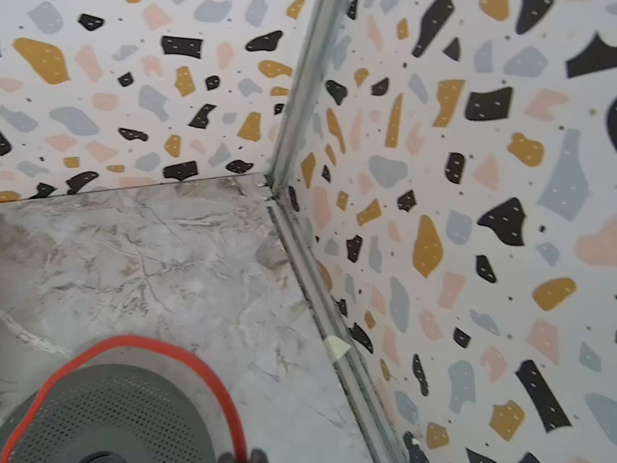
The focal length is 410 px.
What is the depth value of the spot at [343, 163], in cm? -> Somewhere near 57.5 centimeters.
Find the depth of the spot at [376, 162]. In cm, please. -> Roughly 52.0 centimeters.
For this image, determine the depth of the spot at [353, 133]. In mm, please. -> The camera is 548 millimeters from the spot at [353, 133].
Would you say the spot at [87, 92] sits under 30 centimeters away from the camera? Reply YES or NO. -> NO.
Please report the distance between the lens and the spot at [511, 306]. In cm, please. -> 39.6 centimeters.
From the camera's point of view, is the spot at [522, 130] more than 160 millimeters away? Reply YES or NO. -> YES.
